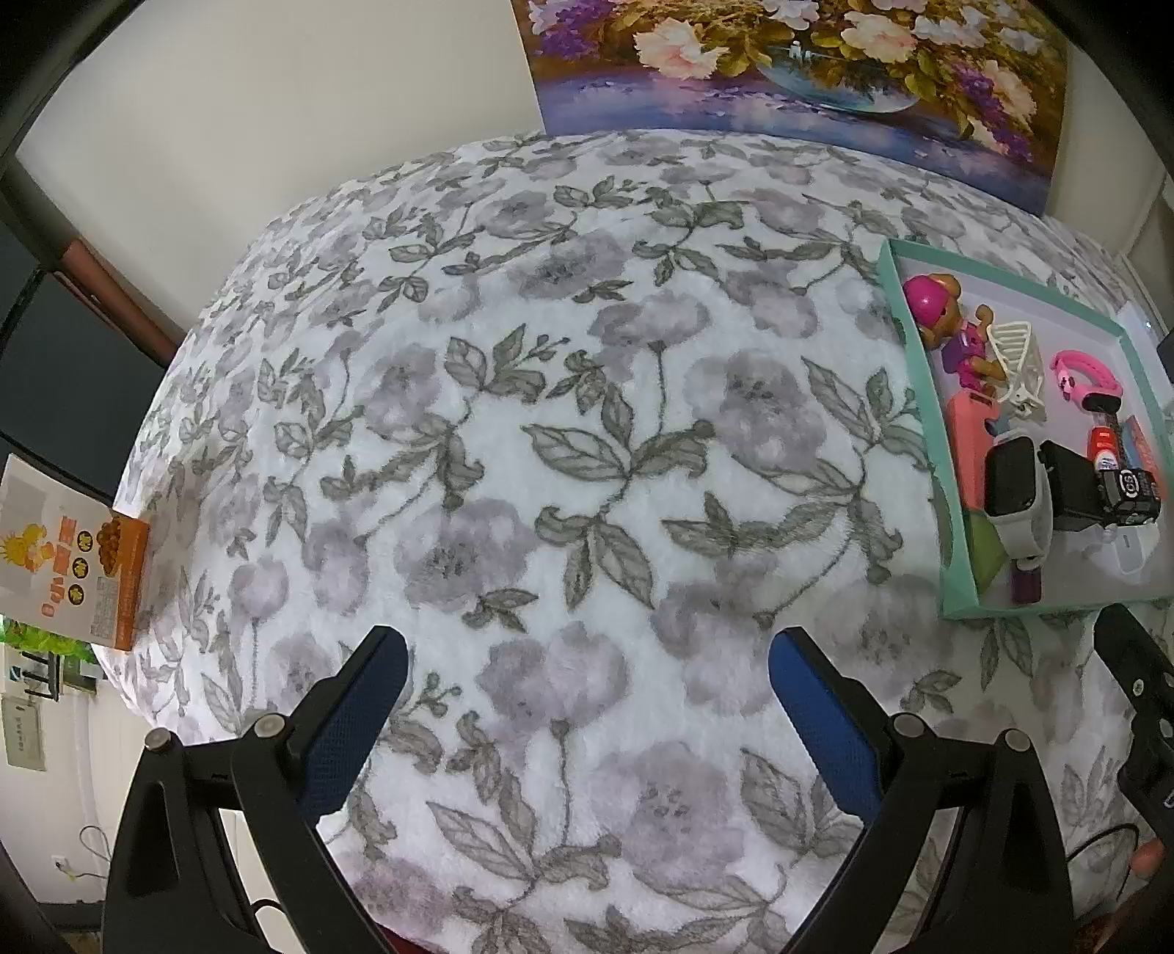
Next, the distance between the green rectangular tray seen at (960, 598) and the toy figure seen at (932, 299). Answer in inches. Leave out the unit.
6.3
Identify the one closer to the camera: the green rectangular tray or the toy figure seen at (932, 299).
green rectangular tray
